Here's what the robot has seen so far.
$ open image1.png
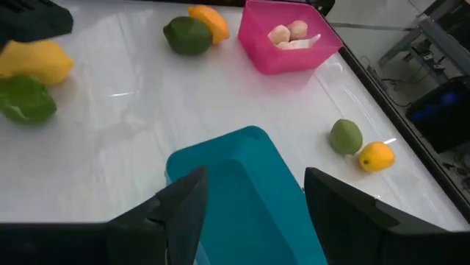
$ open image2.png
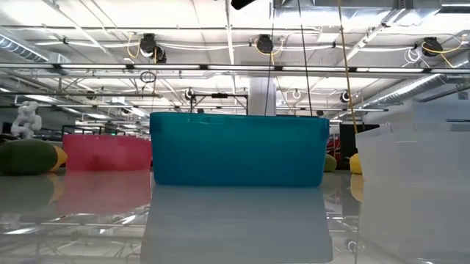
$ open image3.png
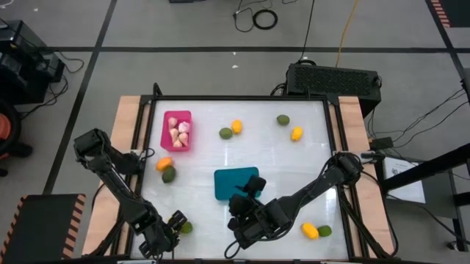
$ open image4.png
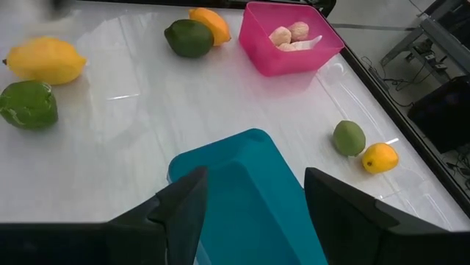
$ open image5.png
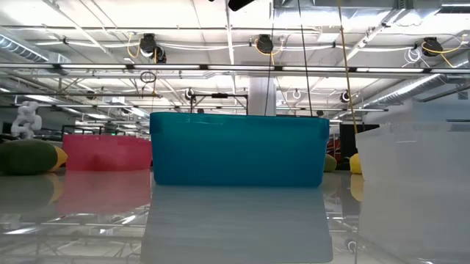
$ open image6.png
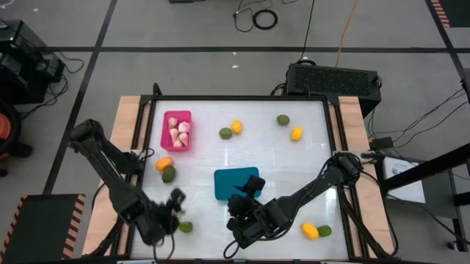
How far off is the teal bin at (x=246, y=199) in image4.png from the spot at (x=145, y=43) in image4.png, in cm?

Approximately 28.9 centimetres

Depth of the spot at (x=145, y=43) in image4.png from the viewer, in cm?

Approximately 38.1 centimetres

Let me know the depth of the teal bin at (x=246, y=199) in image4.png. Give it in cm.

Approximately 30.3 centimetres

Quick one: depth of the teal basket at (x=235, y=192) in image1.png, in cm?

Approximately 30.3 centimetres

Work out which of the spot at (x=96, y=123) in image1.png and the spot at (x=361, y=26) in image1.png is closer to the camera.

The spot at (x=96, y=123) in image1.png

